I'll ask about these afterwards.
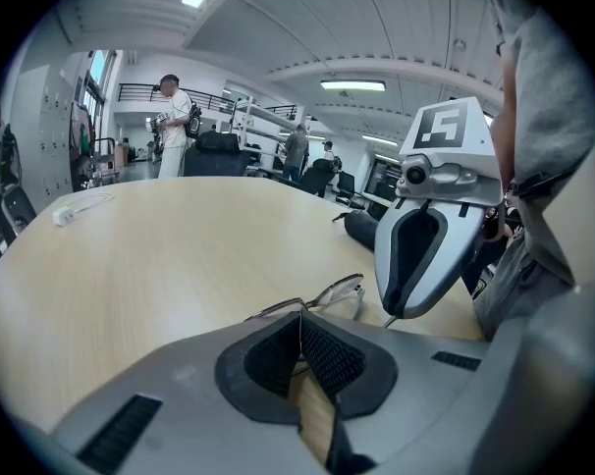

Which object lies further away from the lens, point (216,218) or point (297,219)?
point (297,219)
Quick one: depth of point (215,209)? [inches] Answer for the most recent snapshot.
12.1
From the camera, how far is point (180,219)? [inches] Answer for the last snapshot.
9.0
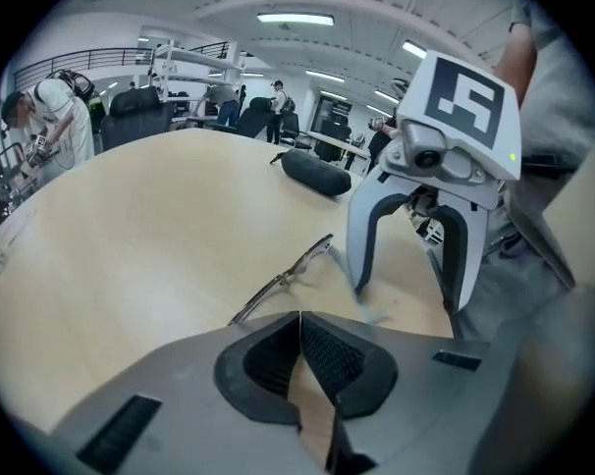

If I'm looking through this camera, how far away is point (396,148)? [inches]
3.5
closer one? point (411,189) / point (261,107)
point (411,189)
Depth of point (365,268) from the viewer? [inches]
4.6
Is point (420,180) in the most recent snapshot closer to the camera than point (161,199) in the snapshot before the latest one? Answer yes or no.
Yes
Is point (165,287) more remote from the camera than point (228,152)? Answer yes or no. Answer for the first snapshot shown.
No
